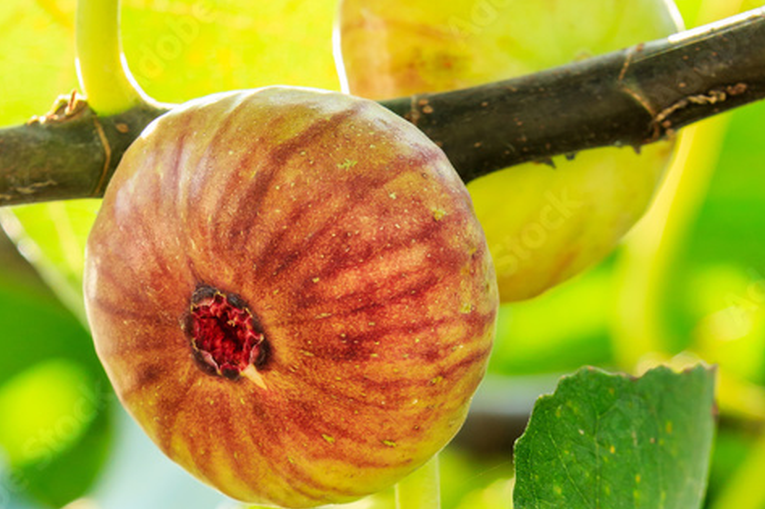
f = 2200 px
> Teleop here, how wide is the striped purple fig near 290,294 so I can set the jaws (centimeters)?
4.9 cm wide.
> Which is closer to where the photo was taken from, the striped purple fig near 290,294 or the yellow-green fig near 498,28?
The striped purple fig is in front.
